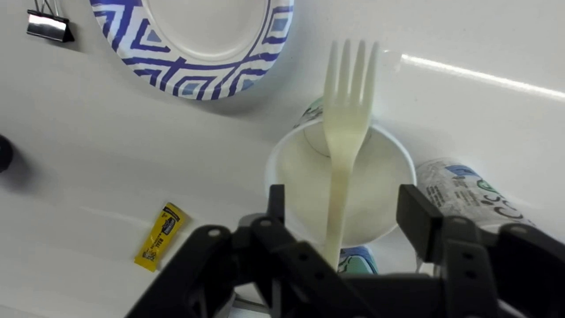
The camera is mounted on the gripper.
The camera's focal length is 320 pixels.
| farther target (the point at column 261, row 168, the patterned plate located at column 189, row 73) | point at column 261, row 168 |
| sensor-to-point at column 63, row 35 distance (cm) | 27.4 |
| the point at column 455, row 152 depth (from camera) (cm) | 28.6 |
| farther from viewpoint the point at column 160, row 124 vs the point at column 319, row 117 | point at column 160, row 124 |
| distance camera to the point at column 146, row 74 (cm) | 25.1 |
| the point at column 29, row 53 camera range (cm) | 30.0 |
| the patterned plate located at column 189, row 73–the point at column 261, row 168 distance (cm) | 11.1 |
